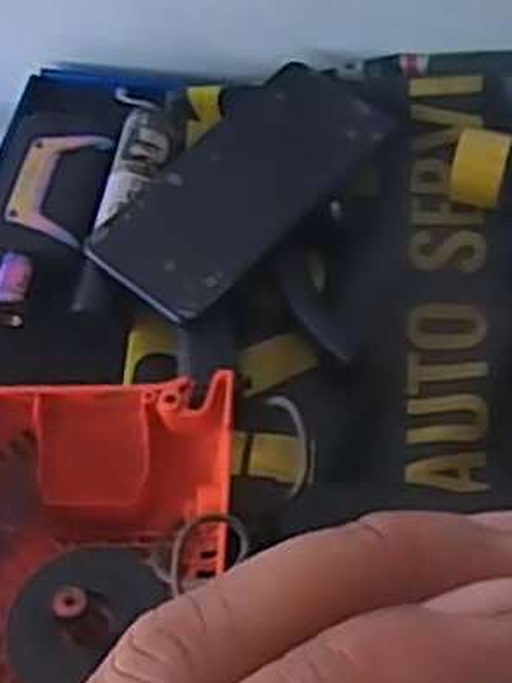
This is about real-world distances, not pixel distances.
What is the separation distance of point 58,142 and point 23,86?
0.082 meters

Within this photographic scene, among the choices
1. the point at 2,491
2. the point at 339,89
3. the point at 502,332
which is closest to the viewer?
the point at 2,491

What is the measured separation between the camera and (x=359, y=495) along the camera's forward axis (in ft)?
1.521

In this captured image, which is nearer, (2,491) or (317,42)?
(2,491)

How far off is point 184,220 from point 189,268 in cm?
2.7

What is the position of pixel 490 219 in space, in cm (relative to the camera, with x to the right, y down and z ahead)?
(12.2, -6.4, 53.3)

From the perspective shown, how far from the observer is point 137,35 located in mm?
613

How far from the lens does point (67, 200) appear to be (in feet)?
1.794

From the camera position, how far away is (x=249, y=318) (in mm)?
507

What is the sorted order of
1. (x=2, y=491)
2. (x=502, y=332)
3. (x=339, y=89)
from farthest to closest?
(x=339, y=89), (x=502, y=332), (x=2, y=491)

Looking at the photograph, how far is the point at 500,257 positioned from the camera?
52.2 centimetres

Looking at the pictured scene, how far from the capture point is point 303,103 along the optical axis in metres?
0.555

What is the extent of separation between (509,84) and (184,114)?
181mm

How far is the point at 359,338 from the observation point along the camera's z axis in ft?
1.690

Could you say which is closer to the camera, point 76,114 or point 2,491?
point 2,491

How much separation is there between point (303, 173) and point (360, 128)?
46mm

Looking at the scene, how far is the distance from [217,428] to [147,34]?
0.937ft

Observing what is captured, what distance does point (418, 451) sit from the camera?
0.480 m

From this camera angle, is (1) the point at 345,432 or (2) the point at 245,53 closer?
(1) the point at 345,432

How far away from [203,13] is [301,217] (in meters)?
0.146

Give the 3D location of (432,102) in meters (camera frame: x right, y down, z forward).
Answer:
(0.096, -0.129, 0.557)

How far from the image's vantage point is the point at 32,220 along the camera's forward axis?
0.539m

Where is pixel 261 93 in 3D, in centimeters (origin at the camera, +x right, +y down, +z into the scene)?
(0.3, -13.4, 56.4)
